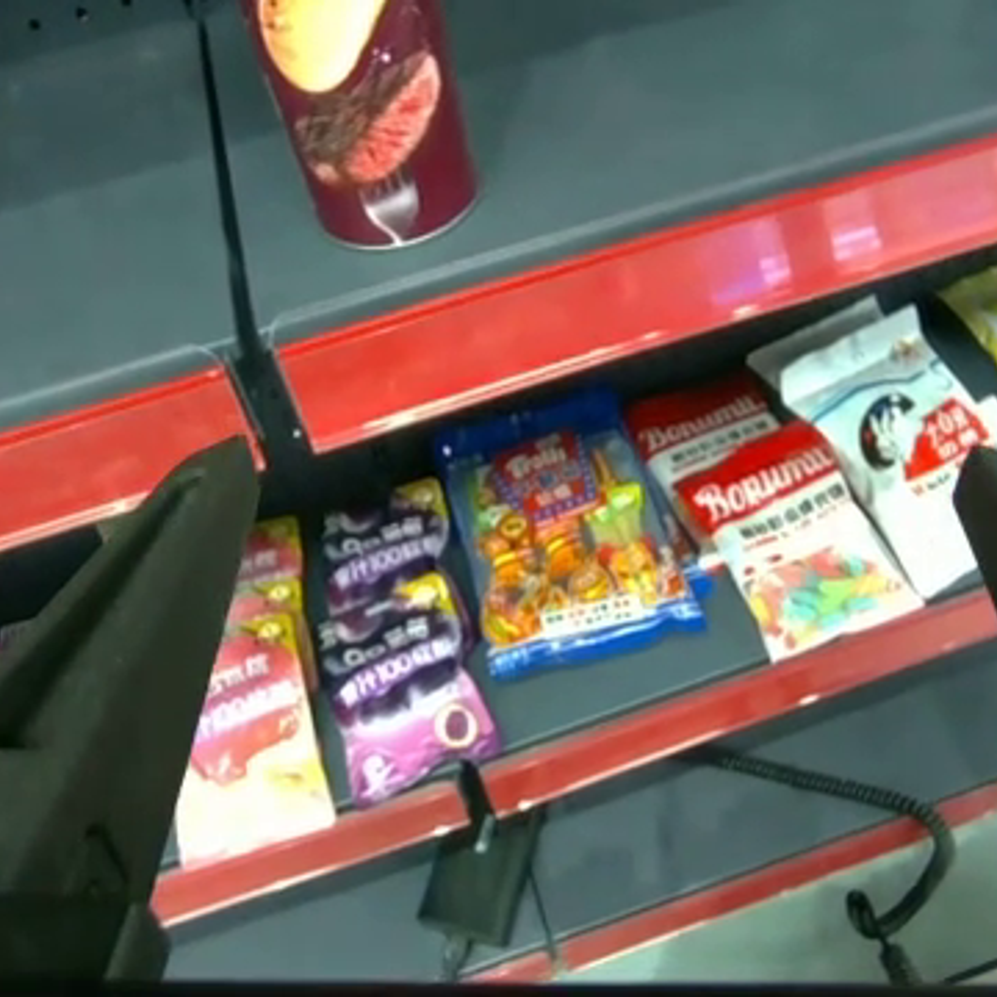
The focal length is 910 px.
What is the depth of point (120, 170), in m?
0.407
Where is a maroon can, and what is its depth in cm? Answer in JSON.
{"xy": [358, 70], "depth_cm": 29.2}
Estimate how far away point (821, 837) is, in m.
0.986
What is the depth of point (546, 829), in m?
1.008
